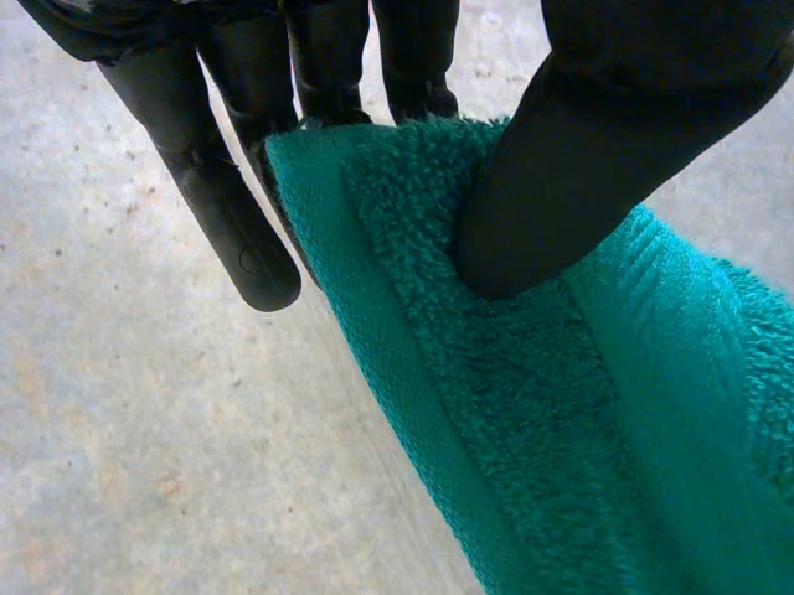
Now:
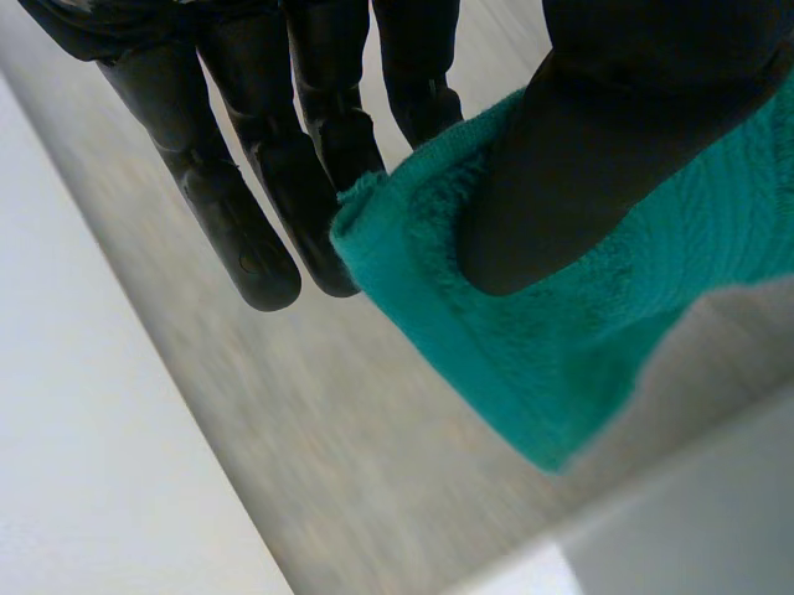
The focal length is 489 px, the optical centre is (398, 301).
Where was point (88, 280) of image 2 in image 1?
out of view
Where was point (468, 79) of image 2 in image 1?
[276, 359]
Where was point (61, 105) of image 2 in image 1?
out of view
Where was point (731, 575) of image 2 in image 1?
out of view
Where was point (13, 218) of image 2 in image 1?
out of view
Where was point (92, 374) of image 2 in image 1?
out of view
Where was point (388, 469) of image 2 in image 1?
out of view
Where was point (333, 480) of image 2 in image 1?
out of view
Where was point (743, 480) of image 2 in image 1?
out of view
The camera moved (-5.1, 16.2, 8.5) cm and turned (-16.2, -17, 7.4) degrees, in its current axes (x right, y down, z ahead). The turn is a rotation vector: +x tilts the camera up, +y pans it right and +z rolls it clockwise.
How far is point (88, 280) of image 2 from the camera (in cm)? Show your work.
Same point in image 1: out of view, so can't triangulate
Depth by eye ≈ 54.0 cm
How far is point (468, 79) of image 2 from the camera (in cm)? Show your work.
Same point in image 1: (276, 359)
Lens distortion: small
Corrected for the turn = (276, 359) rotated by (16.2, 17, -7.4) degrees = (423, 225)
Shift in y = 225 - 79 = 146 px
Pixels from centre = 225 - 301 = -76 px
Depth = (focal length × move down - pixels from centre × move ahead) / shift = (489 × 16.2 - (-76) × 8.5) / 146 = (7921.8 - (-646)) / 146 = 8567.8 / 146 = 58.7 cm
